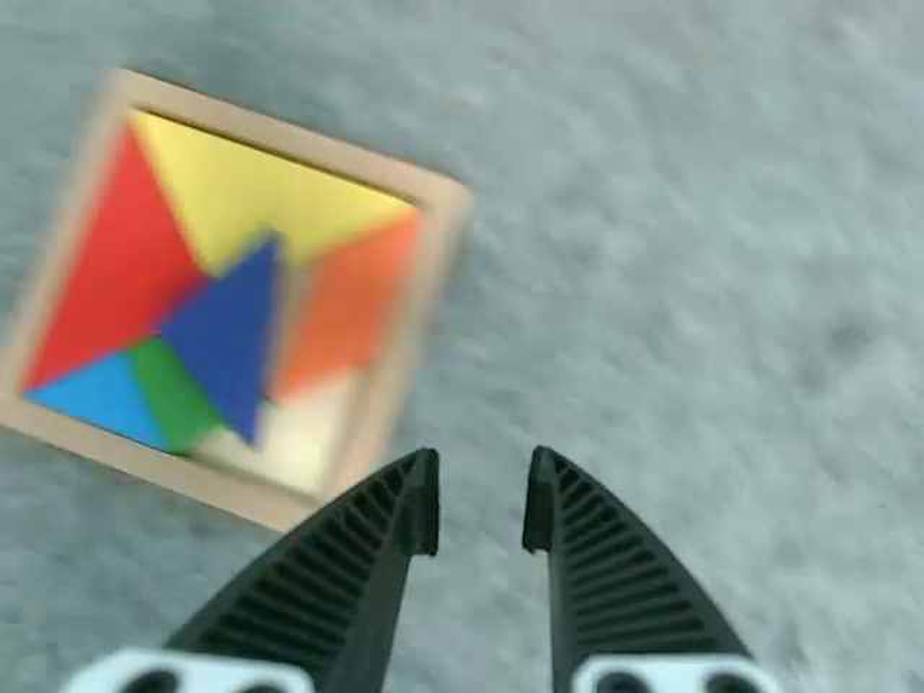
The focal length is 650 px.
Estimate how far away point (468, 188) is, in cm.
21.6
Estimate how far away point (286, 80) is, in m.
0.22
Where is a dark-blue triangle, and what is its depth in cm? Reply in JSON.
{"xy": [217, 332], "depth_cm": 20.5}
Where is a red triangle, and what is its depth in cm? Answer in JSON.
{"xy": [136, 270], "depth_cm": 20.7}
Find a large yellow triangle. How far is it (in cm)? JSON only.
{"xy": [228, 188], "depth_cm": 21.1}
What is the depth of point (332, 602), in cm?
8.9
